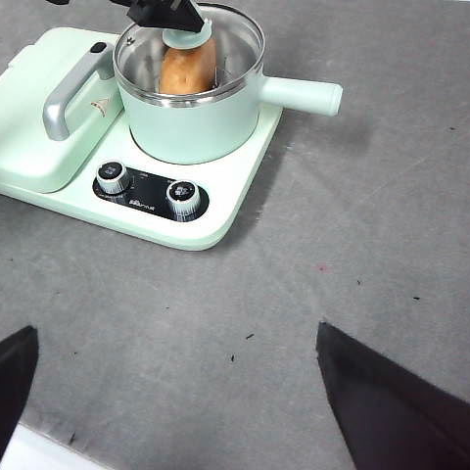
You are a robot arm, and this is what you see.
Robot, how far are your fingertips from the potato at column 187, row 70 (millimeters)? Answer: 385 mm
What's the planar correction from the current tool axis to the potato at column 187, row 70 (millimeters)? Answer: 10 mm to the right, then 64 mm up
